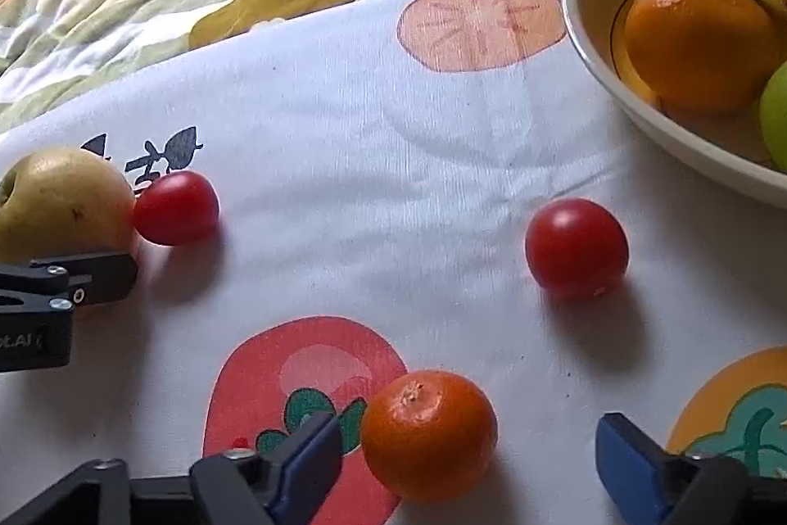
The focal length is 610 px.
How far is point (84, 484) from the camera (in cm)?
7.5
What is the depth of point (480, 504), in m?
0.168
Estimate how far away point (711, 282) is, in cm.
19.1
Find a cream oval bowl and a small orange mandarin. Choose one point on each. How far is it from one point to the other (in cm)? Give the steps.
Cream oval bowl: pixel (588, 23), depth: about 22.4 cm
Small orange mandarin: pixel (428, 436), depth: about 15.5 cm
Offset in the image plane: about 15.4 cm
Depth offset = 22.4 - 15.5 = 6.9 cm
Distance = sqrt(offset in the image plane^2 + depth offset^2) = sqrt(15.4^2 + 6.9^2) = 16.9 cm
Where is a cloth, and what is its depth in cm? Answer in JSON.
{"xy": [375, 121], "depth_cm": 25.4}
